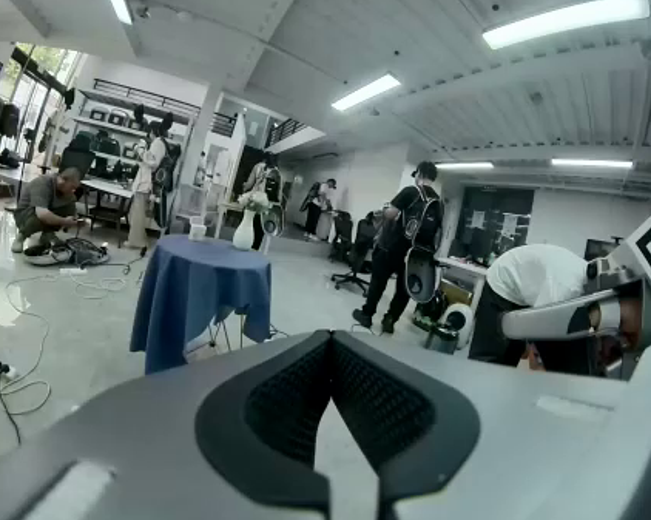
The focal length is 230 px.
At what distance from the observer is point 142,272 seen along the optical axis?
1.890 metres

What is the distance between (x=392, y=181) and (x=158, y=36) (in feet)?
15.585

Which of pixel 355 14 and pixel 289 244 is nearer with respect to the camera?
pixel 355 14

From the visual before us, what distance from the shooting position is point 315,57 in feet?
7.410

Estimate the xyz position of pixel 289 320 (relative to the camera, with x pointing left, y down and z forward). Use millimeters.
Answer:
(306, 516, 1978)

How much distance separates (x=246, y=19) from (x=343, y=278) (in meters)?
3.522

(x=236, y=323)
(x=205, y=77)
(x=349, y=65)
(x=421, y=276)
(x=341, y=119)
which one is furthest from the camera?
(x=341, y=119)

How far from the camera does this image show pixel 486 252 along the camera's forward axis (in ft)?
9.730

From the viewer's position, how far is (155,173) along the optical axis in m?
2.192

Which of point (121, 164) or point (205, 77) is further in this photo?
point (205, 77)

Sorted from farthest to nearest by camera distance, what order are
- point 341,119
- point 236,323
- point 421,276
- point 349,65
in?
point 341,119, point 349,65, point 421,276, point 236,323

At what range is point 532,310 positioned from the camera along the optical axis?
0.529ft

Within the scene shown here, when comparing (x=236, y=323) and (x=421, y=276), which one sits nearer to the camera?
(x=236, y=323)

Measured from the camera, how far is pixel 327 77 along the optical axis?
2.636 m

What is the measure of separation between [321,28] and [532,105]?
2685 millimetres

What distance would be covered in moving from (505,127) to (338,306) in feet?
11.493

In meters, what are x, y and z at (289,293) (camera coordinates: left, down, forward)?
(0.396, 0.377, 2.562)

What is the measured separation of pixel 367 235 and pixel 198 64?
12.542 feet

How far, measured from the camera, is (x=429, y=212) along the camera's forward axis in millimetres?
1936

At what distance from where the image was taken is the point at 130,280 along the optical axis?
1676 millimetres

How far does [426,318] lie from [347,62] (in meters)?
3.132

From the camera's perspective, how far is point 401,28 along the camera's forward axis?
1494 millimetres

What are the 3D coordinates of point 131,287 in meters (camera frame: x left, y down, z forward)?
(1.552, 0.273, 1.592)
